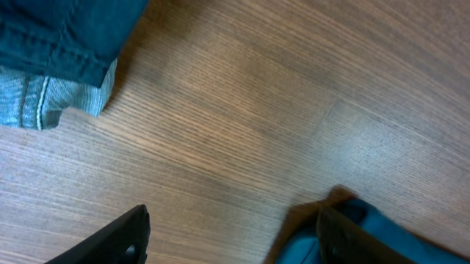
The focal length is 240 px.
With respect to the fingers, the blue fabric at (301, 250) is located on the right.
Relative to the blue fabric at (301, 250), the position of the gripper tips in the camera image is higher.
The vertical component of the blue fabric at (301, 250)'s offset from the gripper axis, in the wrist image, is 12.3 cm down.
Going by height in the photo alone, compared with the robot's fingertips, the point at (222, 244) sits lower.
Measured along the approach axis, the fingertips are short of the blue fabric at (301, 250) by 7.9 cm.
